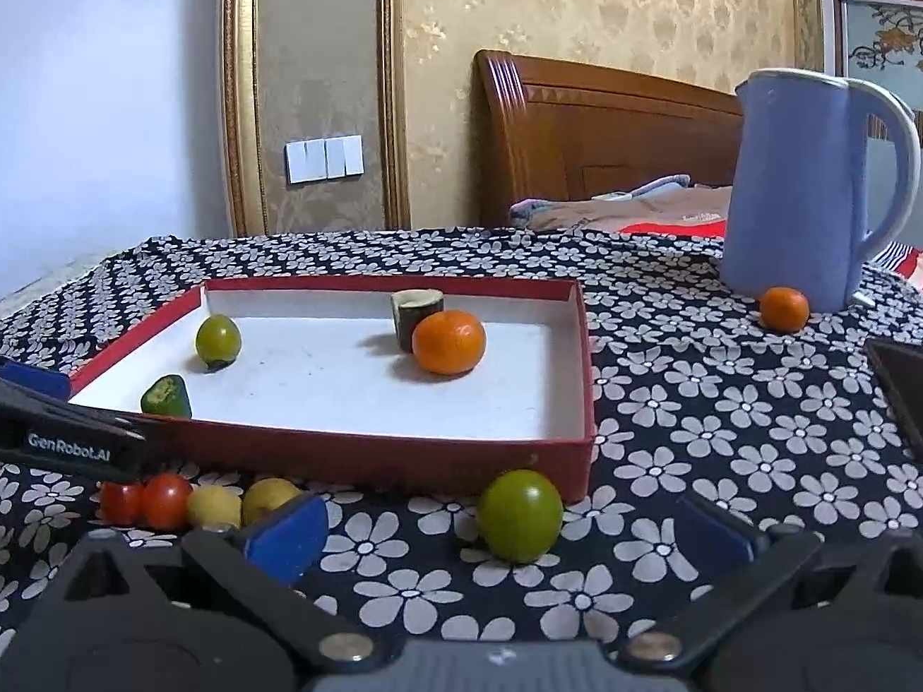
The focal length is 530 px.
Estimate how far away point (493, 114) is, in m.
1.20
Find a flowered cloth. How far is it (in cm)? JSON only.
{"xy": [729, 416], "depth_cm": 28.1}
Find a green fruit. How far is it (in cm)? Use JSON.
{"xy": [520, 515], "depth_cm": 18.2}
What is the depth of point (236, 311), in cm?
40.6
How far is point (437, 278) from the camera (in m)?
0.38
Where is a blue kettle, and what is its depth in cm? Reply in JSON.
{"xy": [810, 190], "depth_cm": 40.8}
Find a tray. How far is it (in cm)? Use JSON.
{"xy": [390, 448], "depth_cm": 21.7}
